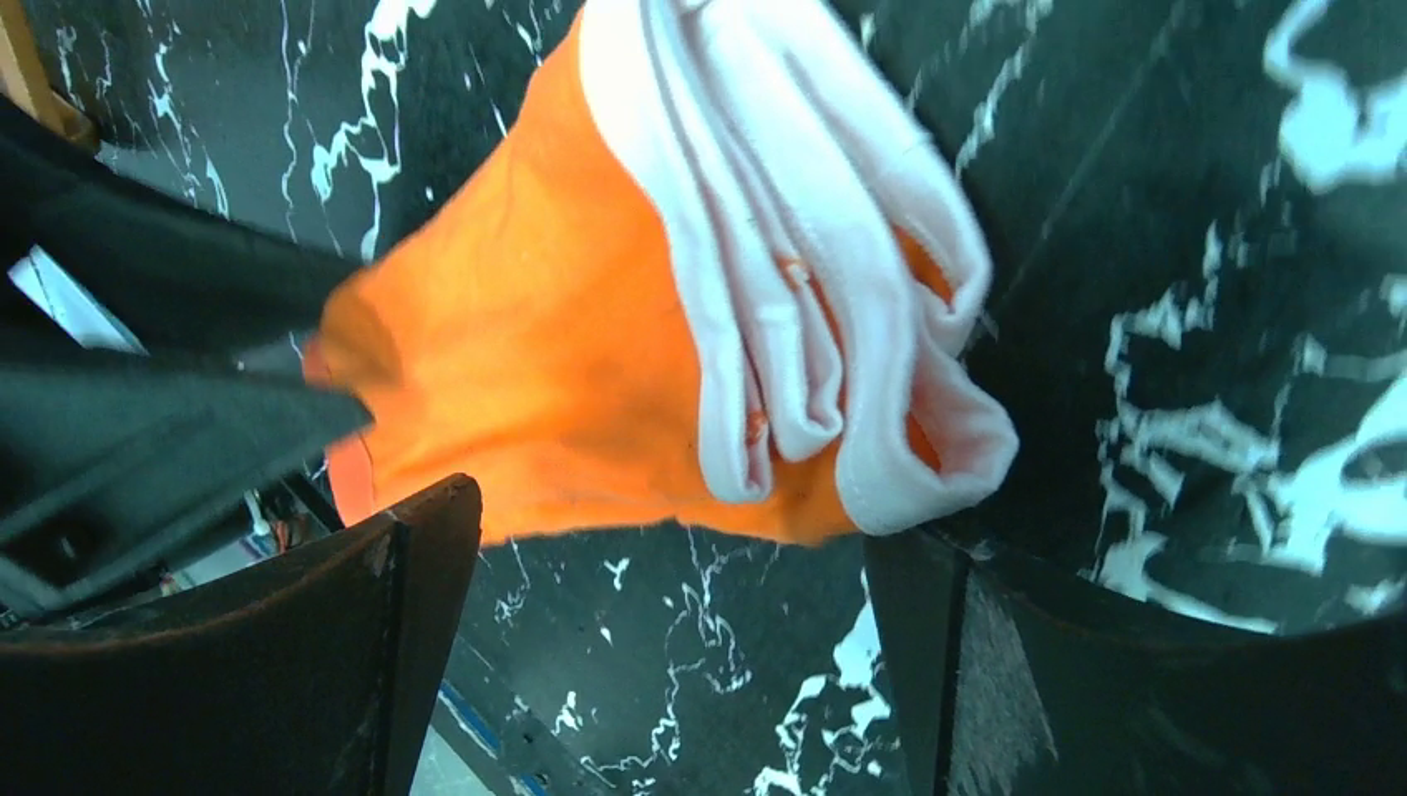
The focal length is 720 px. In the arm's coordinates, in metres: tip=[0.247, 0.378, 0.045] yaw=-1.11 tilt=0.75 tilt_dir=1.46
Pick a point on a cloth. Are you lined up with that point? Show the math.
Cloth: pixel (652, 340)
Where the gripper would land if lowered straight down: (687, 475)
Gap right in the image: about -0.010 m
Gap up in the image: about 0.027 m
Image right, in the arm's axes = (cos(yaw), sin(yaw)) = (cos(-1.11), sin(-1.11)) = (0.445, -0.896)
Image up, in the arm's axes = (-sin(yaw), cos(yaw)) = (0.896, 0.445)
Move = gap right * image right + gap up * image up = -0.010 * (0.445, -0.896) + 0.027 * (0.896, 0.445) = (0.020, 0.021) m
Goal = tip + move = (0.247, 0.378) + (0.020, 0.021) = (0.267, 0.399) m
Distance to move = sqrt(0.020^2 + 0.021^2) = 0.029 m
Lined up (within 0.02 m)? 0.029 >= 0.02, so no
